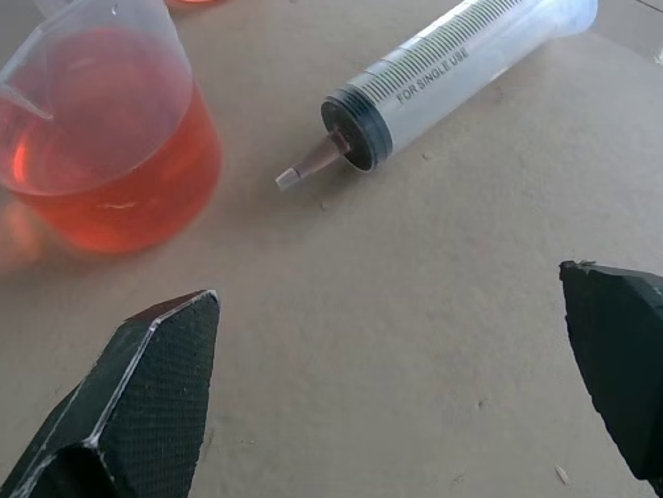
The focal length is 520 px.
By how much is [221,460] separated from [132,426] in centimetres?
9.4

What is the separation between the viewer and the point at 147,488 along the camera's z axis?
2.58 inches

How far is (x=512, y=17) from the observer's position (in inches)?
7.95

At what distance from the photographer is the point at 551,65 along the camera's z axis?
21.3 cm

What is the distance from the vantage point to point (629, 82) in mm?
210

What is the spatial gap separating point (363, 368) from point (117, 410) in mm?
107

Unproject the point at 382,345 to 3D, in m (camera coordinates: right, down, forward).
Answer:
(0.016, 0.031, 0.164)

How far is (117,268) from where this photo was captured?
0.601 ft

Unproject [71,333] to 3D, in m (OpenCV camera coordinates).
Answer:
(-0.087, 0.028, 0.171)

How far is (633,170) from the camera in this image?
192 millimetres

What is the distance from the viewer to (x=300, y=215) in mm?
187

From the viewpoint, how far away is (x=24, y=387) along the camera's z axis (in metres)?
0.16

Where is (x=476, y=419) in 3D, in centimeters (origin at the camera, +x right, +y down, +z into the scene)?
(4.3, 5.1, 15.1)

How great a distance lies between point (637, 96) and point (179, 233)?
186mm

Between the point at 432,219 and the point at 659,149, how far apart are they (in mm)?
94

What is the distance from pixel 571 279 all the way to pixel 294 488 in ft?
0.32

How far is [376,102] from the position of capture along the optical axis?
18.4cm

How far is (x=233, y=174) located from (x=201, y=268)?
0.04 meters
